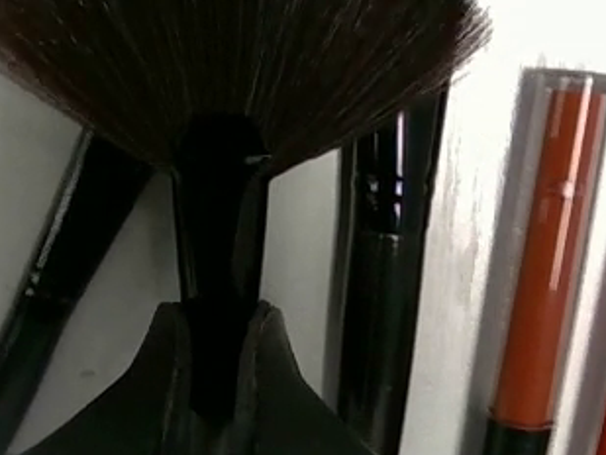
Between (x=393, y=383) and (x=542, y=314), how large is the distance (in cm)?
3.0

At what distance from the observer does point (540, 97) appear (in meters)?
0.141

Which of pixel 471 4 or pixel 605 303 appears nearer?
pixel 471 4

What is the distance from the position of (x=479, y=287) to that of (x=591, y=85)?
0.138 ft

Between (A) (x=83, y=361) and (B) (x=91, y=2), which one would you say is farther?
(A) (x=83, y=361)

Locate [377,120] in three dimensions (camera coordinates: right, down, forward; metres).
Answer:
(0.012, -0.018, 0.128)

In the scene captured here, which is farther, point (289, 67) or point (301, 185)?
point (301, 185)

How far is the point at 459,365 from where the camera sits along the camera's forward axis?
15.4 centimetres

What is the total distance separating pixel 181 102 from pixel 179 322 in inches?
1.49

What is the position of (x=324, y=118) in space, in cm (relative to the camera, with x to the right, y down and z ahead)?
(0.3, -1.7, 12.3)

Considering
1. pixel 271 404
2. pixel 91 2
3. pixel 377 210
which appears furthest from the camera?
pixel 377 210

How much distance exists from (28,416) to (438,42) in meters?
0.109

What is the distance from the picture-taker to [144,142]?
12.3 cm

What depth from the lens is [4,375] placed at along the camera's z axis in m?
0.149

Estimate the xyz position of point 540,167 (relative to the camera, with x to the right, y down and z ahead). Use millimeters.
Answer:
(42, -11, 140)

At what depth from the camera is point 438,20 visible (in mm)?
123

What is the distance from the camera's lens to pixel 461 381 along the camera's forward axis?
6.11 inches

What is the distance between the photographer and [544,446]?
14.9 centimetres

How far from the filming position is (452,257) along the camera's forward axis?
149 mm

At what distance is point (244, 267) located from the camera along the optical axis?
128 millimetres

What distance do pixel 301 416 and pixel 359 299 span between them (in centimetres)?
5.3

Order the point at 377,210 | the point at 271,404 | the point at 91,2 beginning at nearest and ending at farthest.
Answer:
1. the point at 271,404
2. the point at 91,2
3. the point at 377,210

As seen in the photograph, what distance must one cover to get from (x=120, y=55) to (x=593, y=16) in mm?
83
